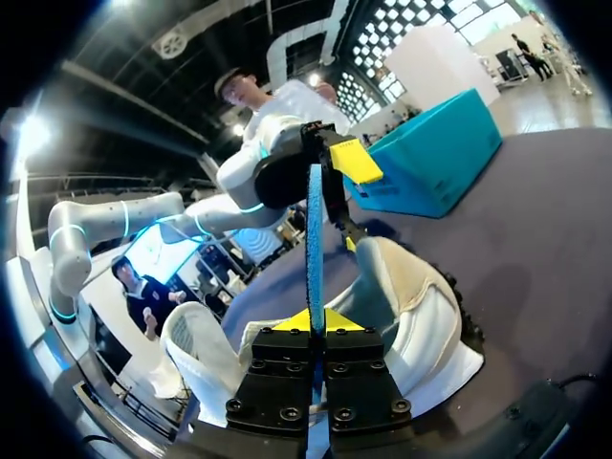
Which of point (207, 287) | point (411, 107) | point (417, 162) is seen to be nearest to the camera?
point (417, 162)

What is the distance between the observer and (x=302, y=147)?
0.217 m

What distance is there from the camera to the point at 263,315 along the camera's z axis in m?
0.454

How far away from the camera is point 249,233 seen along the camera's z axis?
10.927ft

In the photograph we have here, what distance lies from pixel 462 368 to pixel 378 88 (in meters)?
7.729

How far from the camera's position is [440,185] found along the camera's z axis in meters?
0.260

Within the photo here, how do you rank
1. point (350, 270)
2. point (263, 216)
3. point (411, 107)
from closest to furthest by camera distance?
point (350, 270)
point (263, 216)
point (411, 107)

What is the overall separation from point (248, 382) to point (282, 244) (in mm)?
3477

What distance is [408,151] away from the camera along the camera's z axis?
0.244 m

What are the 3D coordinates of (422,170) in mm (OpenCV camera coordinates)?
(147, -92, 251)

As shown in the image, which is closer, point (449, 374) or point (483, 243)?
point (449, 374)

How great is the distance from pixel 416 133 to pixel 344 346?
0.284 meters

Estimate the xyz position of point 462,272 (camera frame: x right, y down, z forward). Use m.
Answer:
(0.150, 0.039, 0.171)

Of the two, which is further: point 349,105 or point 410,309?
point 349,105

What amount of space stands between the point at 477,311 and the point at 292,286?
417 millimetres

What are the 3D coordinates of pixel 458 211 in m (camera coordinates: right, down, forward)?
(0.210, -0.035, 0.252)

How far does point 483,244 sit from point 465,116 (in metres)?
0.255

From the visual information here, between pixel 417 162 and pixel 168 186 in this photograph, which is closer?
pixel 417 162

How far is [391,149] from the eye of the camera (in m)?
0.266

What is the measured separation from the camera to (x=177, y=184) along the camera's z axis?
545.0cm

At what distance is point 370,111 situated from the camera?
613.2 cm

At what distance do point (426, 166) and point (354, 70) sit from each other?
795.1 cm

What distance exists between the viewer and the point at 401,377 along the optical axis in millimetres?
77
